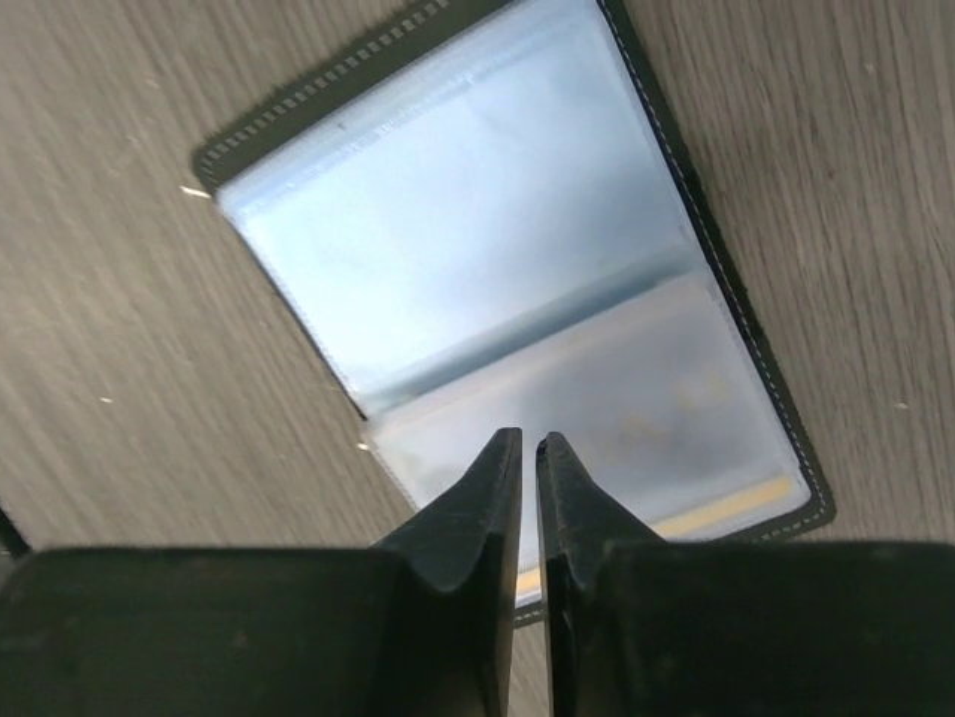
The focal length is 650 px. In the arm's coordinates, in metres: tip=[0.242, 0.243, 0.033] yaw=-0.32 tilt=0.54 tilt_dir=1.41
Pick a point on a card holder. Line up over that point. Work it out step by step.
Card holder: pixel (455, 185)
Spot straight below the gripper: (530, 423)
Error right in the image: about -0.016 m
Error up in the image: about 0.057 m
Image right, in the arm's axes = (cos(yaw), sin(yaw)) = (cos(-0.32), sin(-0.32)) = (0.949, -0.315)
Image up, in the arm's axes = (-sin(yaw), cos(yaw)) = (0.315, 0.949)
Move = error right * image right + error up * image up = -0.016 * (0.949, -0.315) + 0.057 * (0.315, 0.949) = (0.003, 0.059) m
Goal = tip + move = (0.242, 0.243) + (0.003, 0.059) = (0.245, 0.302) m
Length of the move = sqrt(0.003^2 + 0.059^2) = 0.059 m
Lined up before the move (within 0.02 m)? 0.059 >= 0.02, so no
